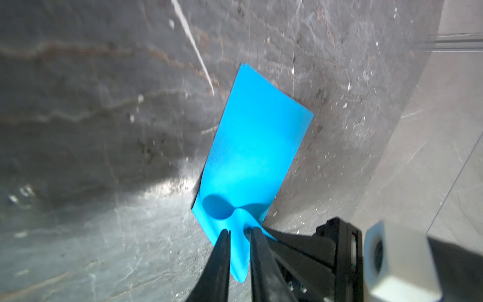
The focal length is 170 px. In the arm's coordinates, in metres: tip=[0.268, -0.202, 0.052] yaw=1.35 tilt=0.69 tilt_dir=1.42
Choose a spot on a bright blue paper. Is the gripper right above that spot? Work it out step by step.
Bright blue paper: pixel (265, 122)
Spot straight below the gripper: (202, 198)
Gap right in the picture ≈ 0.061 m
Gap up in the picture ≈ 0.043 m
Picture right, in the arm's axes = (cos(yaw), sin(yaw)) = (cos(1.35), sin(1.35)) = (0.219, 0.976)
Picture up, in the arm's axes = (-sin(yaw), cos(yaw)) = (-0.976, 0.219)
Move = gap right × picture right + gap up × picture up = 0.061 × (0.219, 0.976) + 0.043 × (-0.976, 0.219) = (-0.029, 0.069) m
New position = tip + move = (0.268, -0.202) + (-0.029, 0.069) = (0.239, -0.133) m
Length of the move = √((-0.029)² + 0.069²) = 0.075 m
Lined up (within 0.02 m)? 0.075 ≥ 0.02, so no
